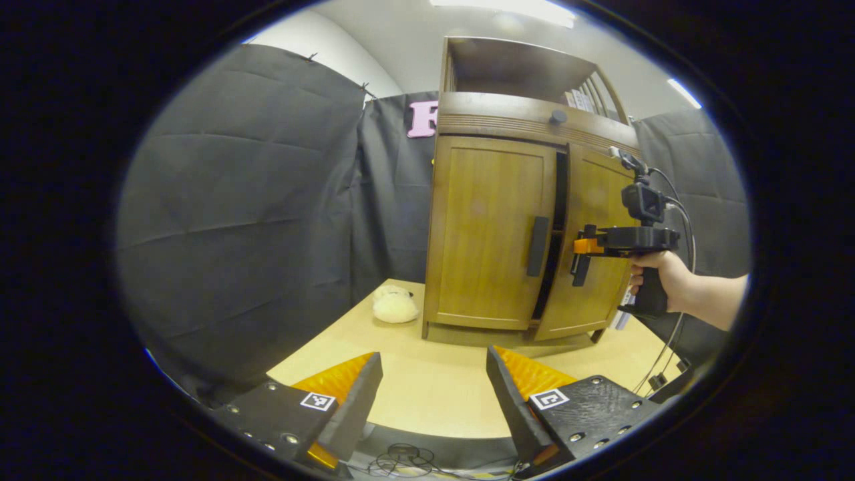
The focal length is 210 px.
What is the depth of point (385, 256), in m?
1.34
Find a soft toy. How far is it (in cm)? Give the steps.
Position in the image: (396, 309)
Endpoints: (373, 303), (415, 303)
Size in the image = 415 − 373 = 42 px
Physical size ≈ 14.4 cm
Distance from the camera = focal length × physical size / size in the image = 210 × 14.4 / 42 = 72.0 cm
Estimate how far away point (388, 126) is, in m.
1.19
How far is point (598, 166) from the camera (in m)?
0.36
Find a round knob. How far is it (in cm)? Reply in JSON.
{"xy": [559, 117], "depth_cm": 37.7}
